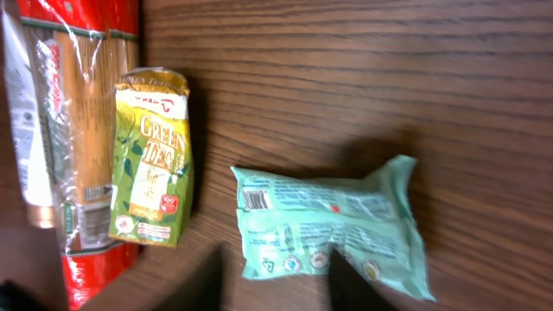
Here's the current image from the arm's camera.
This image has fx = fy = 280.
Q: distance between the point at <535, 256> and the point at <429, 287>, in cm? Roughly is fine. Don't use digits. -> six centimetres
Is the point at <110, 107> farther from the camera than the point at <464, 138>? Write 1 for yes and 0 for no. -> 1
Depth of the point at <91, 182> from the viewer, in cm? Roughly is fine. Don't use digits. -> twenty-three centimetres
